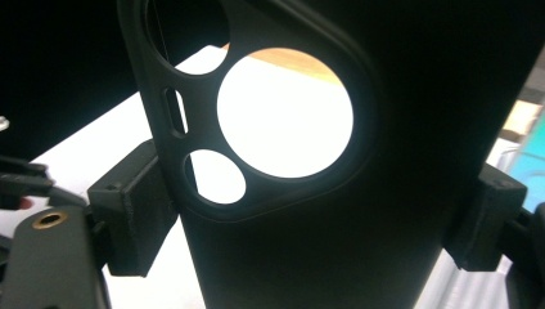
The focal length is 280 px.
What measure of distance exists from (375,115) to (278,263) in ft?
0.174

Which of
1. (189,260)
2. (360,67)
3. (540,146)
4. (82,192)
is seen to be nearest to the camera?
(360,67)

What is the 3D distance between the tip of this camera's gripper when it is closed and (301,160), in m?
0.237

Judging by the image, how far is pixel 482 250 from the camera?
2.93 inches

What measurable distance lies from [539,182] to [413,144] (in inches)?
9.21

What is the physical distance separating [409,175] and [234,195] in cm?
28.0

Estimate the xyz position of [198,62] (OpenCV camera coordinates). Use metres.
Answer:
(-0.148, -0.184, 0.561)

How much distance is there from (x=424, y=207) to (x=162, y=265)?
0.290 metres

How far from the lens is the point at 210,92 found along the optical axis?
0.070 m

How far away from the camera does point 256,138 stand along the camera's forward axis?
39.2 cm

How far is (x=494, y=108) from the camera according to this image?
2.36 inches

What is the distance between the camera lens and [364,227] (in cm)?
7.7

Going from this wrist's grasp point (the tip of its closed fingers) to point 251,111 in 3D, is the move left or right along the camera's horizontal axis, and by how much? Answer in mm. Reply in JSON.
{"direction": "left", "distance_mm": 41}

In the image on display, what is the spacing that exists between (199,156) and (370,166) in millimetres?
344

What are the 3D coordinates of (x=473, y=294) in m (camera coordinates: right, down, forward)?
(0.160, 0.111, 0.221)

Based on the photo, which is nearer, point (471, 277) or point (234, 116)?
point (471, 277)

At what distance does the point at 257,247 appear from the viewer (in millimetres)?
84

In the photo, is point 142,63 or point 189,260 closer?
point 142,63

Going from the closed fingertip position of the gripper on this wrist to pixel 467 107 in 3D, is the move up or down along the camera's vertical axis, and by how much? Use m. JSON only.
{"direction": "up", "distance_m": 0.017}

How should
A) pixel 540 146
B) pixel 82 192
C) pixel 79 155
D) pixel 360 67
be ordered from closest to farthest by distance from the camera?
pixel 360 67
pixel 540 146
pixel 82 192
pixel 79 155

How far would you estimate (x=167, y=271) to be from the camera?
11.42 inches

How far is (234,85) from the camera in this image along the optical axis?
19.34 inches

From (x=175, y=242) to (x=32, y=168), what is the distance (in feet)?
0.541

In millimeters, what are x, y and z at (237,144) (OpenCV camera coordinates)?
(-49, -13, 391)

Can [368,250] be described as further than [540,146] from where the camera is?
No

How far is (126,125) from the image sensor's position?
0.470 meters

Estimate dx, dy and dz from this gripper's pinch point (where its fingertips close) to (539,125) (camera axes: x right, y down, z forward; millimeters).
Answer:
(190, -28, 94)
